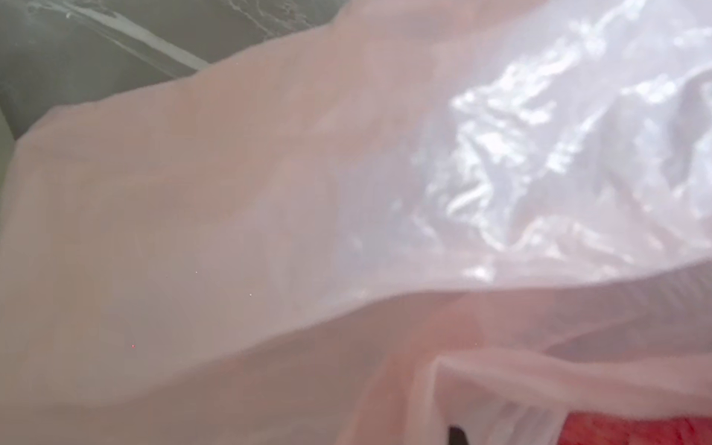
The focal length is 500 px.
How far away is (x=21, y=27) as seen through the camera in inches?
7.66

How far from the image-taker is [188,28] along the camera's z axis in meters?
0.198

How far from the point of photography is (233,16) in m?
0.200

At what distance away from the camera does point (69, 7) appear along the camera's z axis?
19.7 centimetres

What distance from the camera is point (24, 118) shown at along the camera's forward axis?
188 millimetres

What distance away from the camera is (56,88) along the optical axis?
19.1 cm
